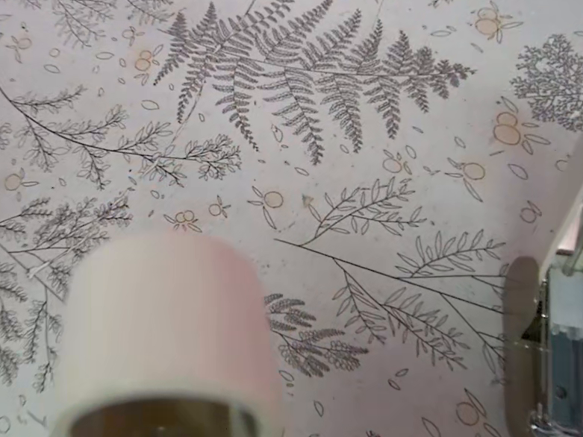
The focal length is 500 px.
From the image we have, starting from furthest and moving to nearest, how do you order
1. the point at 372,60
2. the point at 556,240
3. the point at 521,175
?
the point at 372,60 → the point at 521,175 → the point at 556,240

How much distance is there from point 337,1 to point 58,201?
182 millimetres

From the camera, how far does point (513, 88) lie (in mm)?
268

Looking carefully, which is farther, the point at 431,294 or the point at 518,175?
the point at 518,175

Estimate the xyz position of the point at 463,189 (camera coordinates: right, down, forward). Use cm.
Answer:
(7.1, -1.3, 24.6)

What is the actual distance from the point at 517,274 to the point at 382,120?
8.5 cm

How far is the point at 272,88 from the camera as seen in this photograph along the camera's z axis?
0.865ft

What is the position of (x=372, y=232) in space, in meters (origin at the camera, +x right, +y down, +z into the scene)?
(0.032, 0.005, 0.236)

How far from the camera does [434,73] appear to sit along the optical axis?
0.884ft

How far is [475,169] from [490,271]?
0.044 meters

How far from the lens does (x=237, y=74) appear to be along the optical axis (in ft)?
0.874

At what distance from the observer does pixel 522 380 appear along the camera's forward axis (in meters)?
0.209

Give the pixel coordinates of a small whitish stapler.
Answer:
(168,331)

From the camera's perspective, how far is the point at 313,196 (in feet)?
0.789

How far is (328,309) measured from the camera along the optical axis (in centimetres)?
22.1

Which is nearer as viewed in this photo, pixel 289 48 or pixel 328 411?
pixel 328 411

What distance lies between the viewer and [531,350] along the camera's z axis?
21.0 cm

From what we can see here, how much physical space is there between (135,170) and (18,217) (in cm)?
6.3
